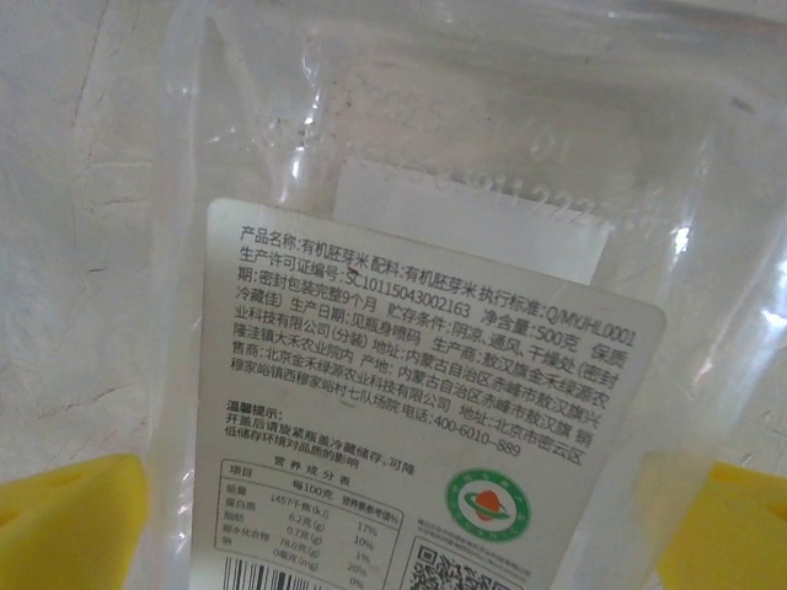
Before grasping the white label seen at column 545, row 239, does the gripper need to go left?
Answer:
Nope.
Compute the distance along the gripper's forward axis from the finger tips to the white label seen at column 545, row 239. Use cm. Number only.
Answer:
3.4
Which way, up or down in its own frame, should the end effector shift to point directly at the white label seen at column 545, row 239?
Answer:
up
